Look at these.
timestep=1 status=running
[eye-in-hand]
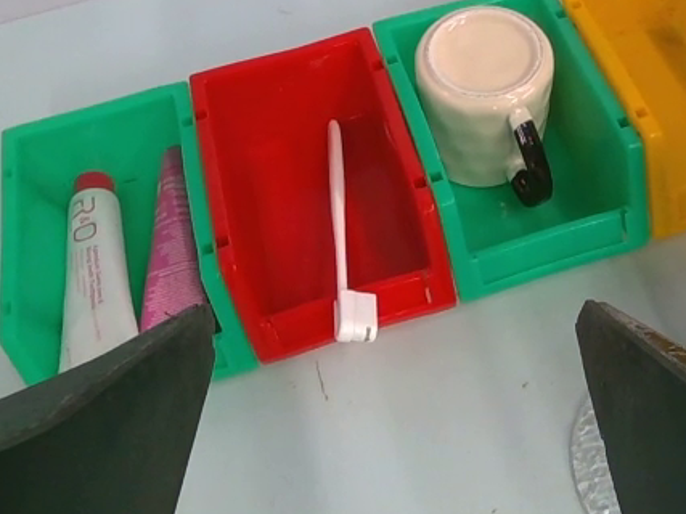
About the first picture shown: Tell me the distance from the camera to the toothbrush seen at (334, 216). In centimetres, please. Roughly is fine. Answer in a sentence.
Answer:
The distance between the lens and the toothbrush seen at (334, 216) is 40 cm.
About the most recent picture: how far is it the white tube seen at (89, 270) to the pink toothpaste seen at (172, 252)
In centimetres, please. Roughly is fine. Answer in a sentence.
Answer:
The real-world distance between the white tube seen at (89, 270) and the pink toothpaste seen at (172, 252) is approximately 5 cm.
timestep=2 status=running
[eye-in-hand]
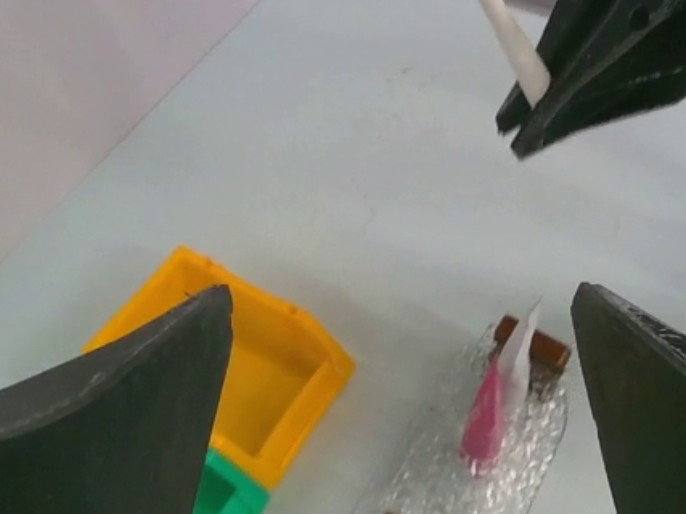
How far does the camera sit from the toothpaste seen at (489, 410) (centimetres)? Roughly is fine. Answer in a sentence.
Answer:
The camera is separated from the toothpaste seen at (489, 410) by 39 cm.
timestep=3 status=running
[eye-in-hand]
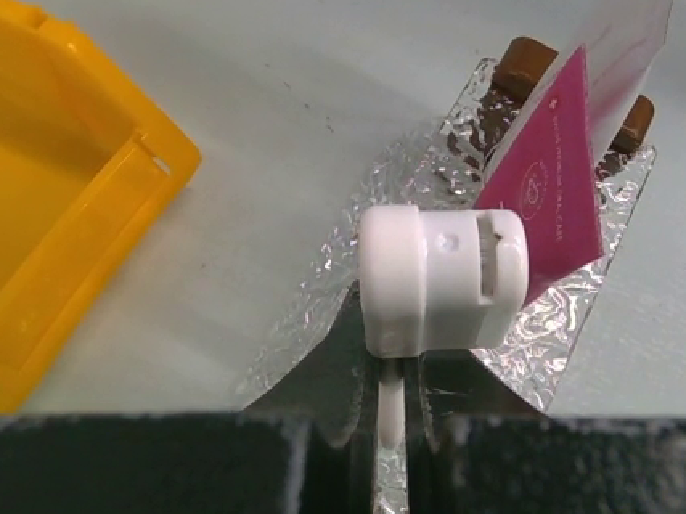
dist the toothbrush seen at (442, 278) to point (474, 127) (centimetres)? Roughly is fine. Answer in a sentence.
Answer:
distance from the toothbrush seen at (442, 278) to point (474, 127) is roughly 15 cm
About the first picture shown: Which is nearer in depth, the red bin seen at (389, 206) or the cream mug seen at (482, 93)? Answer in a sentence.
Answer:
The red bin seen at (389, 206) and the cream mug seen at (482, 93) differ in depth, and the closer of them is the cream mug.
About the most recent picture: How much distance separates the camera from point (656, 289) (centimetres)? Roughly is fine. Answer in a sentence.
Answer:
From the lens, point (656, 289) is about 28 cm away.
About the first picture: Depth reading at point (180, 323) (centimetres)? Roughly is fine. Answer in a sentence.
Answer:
Point (180, 323) lies at roughly 12 cm from the camera.
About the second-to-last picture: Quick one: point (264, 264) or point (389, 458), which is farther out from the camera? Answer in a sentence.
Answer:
Of point (389, 458) and point (264, 264), the more remote from the camera is point (264, 264).
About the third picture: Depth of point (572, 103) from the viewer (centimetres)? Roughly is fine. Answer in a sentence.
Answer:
Measured from the camera, point (572, 103) is 12 cm away.
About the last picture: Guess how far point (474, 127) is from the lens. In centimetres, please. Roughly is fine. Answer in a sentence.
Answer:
The range from the camera to point (474, 127) is 22 cm.
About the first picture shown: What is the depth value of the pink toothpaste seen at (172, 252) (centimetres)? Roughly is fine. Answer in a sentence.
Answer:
The z-distance from the camera to the pink toothpaste seen at (172, 252) is 40 cm.
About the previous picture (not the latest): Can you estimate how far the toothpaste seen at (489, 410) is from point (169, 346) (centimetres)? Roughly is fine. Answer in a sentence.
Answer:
The real-world distance between point (169, 346) and the toothpaste seen at (489, 410) is approximately 31 cm.
